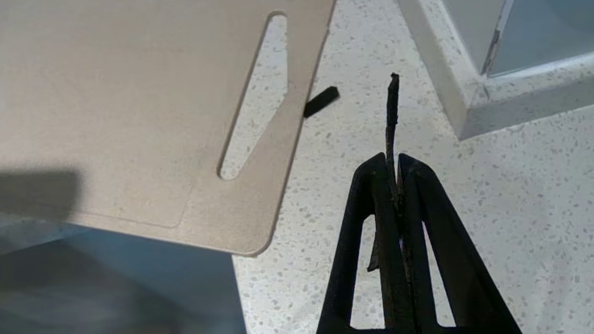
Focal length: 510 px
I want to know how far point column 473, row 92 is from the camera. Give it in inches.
12 in.
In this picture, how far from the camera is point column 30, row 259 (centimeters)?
42 cm.
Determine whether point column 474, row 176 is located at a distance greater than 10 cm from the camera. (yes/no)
Yes.
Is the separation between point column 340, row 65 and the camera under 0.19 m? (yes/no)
No.
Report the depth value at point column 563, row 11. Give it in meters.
0.27 m.
